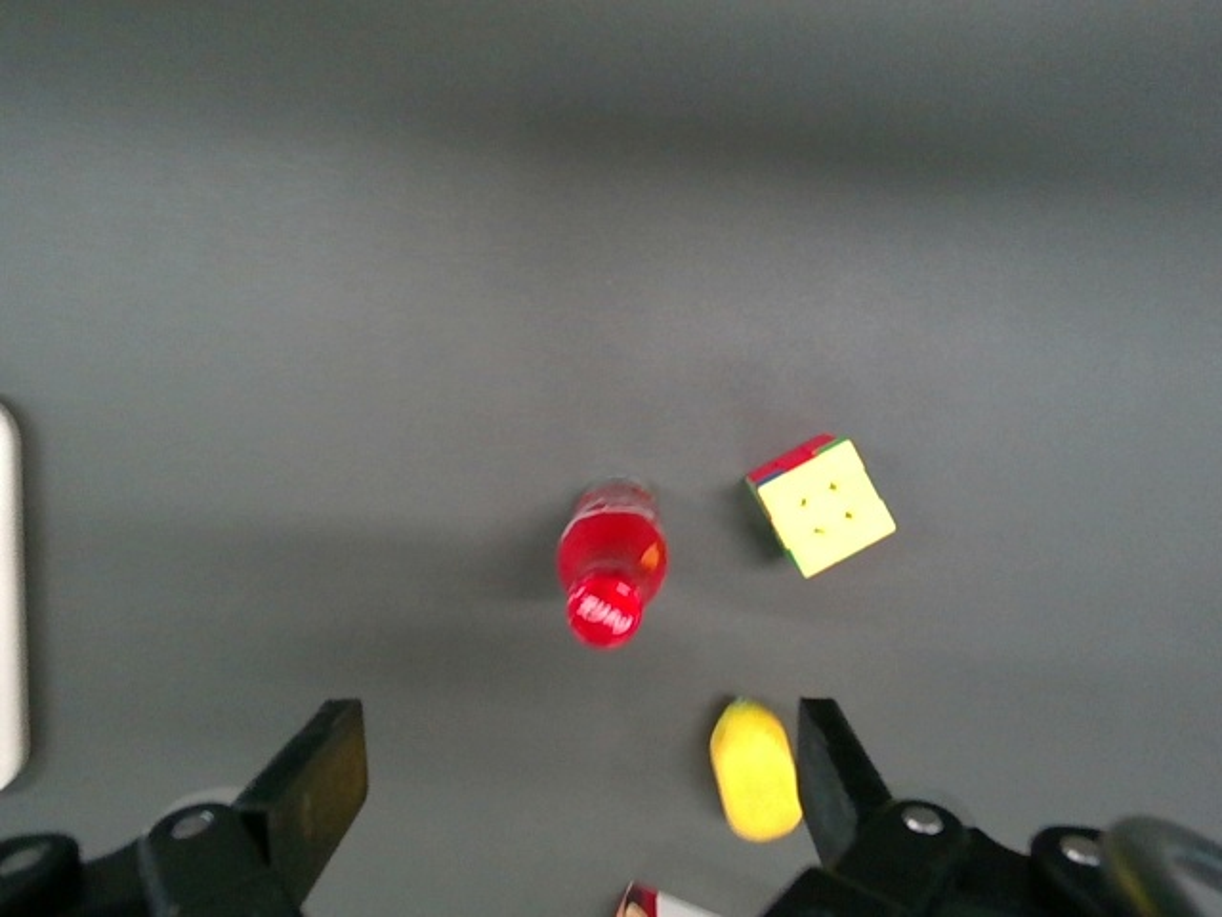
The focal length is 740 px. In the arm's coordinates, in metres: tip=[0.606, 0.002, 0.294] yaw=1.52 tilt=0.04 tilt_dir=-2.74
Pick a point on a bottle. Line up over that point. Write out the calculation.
Bottle: at (613, 543)
Where the gripper would land: (600, 574)
Gap right in the image ≈ 0.004 m
Gap up in the image ≈ 0.003 m
Image right, in the arm's axes = (cos(yaw), sin(yaw)) = (cos(1.52), sin(1.52)) = (0.051, 0.999)
Image up, in the arm's axes = (-sin(yaw), cos(yaw)) = (-0.999, 0.051)
Move = gap right × image right + gap up × image up = 0.004 × (0.051, 0.999) + 0.003 × (-0.999, 0.051) = (-0.003, 0.004) m
Goal = tip + move = (0.606, 0.002) + (-0.003, 0.004) = (0.603, 0.006) m
Length of the move = √((-0.003)² + 0.004²) = 0.005 m
Lined up already (within 0.02 m)? 0.005 < 0.02, so yes
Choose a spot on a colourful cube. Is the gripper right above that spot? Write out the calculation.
Colourful cube: at (821, 501)
Where the gripper would land: (600, 574)
Gap right in the image ≈ 0.114 m
Gap up in the image ≈ 0.005 m
Image right, in the arm's axes = (cos(yaw), sin(yaw)) = (cos(1.52), sin(1.52)) = (0.051, 0.999)
Image up, in the arm's axes = (-sin(yaw), cos(yaw)) = (-0.999, 0.051)
Move = gap right × image right + gap up × image up = 0.114 × (0.051, 0.999) + 0.005 × (-0.999, 0.051) = (0.001, 0.114) m
Goal = tip + move = (0.606, 0.002) + (0.001, 0.114) = (0.607, 0.116) m
Length of the move = √(0.001² + 0.114²) = 0.114 m
Lined up (within 0.02 m)? 0.114 ≥ 0.02, so no
